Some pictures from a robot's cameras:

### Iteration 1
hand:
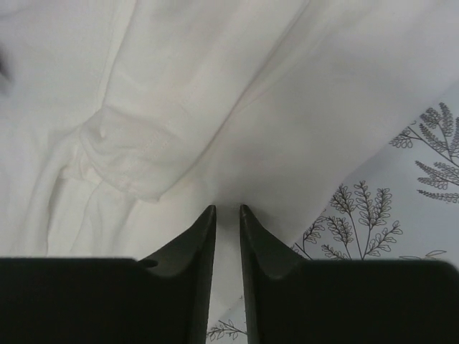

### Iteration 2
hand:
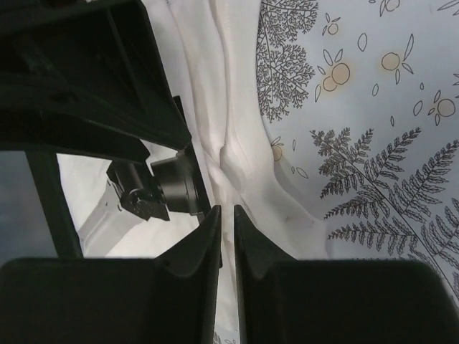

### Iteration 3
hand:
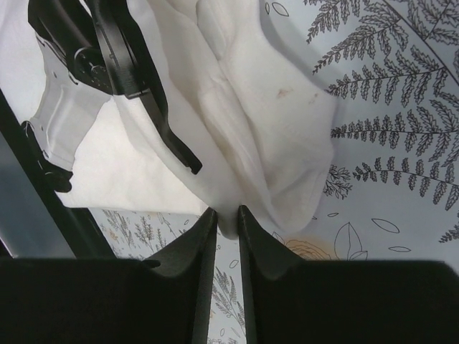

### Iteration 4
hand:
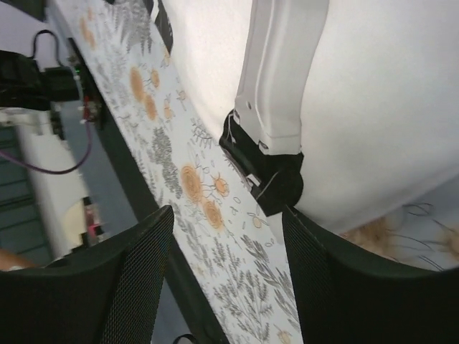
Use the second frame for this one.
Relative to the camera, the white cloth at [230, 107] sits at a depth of 19.8 cm.
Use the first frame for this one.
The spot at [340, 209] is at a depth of 14.2 cm.
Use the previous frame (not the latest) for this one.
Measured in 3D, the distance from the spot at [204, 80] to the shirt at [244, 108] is 2.4 cm.
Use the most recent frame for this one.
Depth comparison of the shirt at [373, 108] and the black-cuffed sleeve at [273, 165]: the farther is the black-cuffed sleeve.
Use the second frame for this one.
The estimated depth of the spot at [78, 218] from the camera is 26.6 cm.
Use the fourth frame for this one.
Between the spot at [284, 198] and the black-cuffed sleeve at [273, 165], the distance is 1.9 cm.
